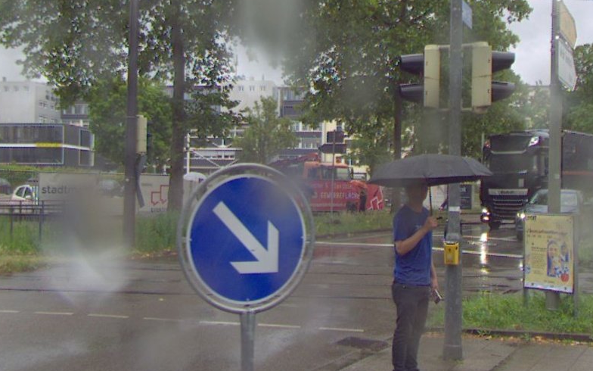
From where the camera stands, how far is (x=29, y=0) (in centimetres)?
2426

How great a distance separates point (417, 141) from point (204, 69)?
27.1 meters

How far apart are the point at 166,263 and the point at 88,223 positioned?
398 mm

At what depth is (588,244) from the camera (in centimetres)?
1787

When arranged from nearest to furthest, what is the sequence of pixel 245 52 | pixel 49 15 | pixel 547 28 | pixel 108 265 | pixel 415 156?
pixel 108 265 → pixel 547 28 → pixel 49 15 → pixel 245 52 → pixel 415 156

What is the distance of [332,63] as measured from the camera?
3161cm

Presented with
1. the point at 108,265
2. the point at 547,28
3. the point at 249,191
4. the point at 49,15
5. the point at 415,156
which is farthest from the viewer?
the point at 415,156

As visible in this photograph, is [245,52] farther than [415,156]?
No

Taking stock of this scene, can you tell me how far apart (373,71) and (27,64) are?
14.7 meters

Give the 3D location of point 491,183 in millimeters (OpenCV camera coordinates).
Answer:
(7820, -86, 30662)

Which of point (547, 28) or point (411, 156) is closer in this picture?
point (547, 28)

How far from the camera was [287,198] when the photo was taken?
3628mm

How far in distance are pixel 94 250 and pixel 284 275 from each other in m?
0.92

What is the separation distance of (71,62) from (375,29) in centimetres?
1126

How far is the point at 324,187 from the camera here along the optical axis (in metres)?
3.62

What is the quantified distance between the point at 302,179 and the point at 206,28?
1936 cm

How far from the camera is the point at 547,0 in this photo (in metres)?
8.84

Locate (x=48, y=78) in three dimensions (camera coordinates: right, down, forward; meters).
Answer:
(-8.72, -3.60, 25.49)

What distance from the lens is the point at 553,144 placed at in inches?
351

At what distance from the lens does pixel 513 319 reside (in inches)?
340

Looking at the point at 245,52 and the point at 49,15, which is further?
the point at 245,52

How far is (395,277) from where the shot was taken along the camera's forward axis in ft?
19.1

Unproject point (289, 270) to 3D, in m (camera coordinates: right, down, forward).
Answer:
(-0.04, 0.39, 3.61)
